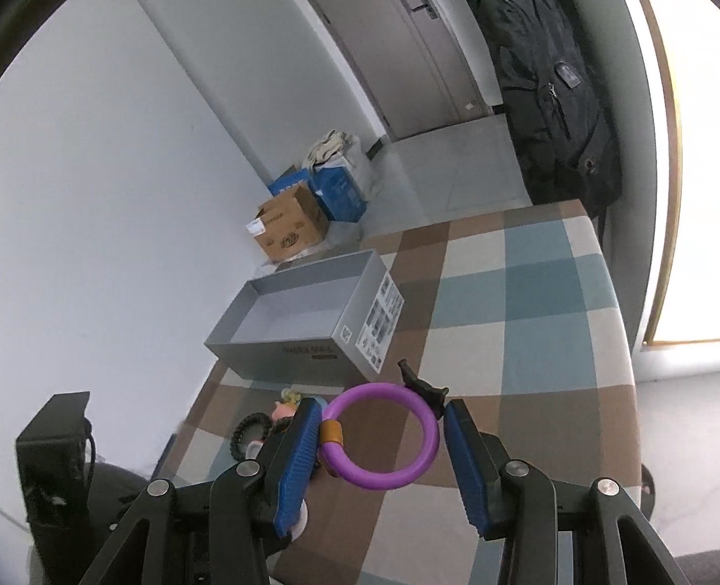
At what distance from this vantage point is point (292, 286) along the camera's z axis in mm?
342

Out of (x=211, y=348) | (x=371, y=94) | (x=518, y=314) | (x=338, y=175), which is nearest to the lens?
(x=518, y=314)

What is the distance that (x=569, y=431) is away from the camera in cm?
13.8

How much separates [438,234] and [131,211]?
1.08 m

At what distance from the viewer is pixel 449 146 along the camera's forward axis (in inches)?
72.80

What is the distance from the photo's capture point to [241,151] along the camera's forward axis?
1.35 m

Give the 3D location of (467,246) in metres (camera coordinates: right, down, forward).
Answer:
(0.108, -0.048, 0.310)

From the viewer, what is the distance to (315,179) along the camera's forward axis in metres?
1.39

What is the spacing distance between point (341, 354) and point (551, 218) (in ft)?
0.80

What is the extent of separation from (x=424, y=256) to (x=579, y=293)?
172 millimetres

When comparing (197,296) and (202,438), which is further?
(197,296)

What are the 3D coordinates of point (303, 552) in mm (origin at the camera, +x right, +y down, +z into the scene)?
(-42, 169, 156)

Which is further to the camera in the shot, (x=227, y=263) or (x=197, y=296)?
(x=227, y=263)

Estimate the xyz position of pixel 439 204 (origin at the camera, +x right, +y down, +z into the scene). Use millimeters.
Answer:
(335, -385, 1312)

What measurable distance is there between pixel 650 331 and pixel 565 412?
1.283ft

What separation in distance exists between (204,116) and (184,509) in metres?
1.52

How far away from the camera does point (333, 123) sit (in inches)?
77.59

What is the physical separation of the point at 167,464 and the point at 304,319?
253 millimetres

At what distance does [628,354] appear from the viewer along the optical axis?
146mm

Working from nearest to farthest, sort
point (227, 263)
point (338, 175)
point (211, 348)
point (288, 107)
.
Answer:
1. point (211, 348)
2. point (227, 263)
3. point (338, 175)
4. point (288, 107)

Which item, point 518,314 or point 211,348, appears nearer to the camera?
point 518,314

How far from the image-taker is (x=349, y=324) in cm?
22.2

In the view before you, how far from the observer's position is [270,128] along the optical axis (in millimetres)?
1504
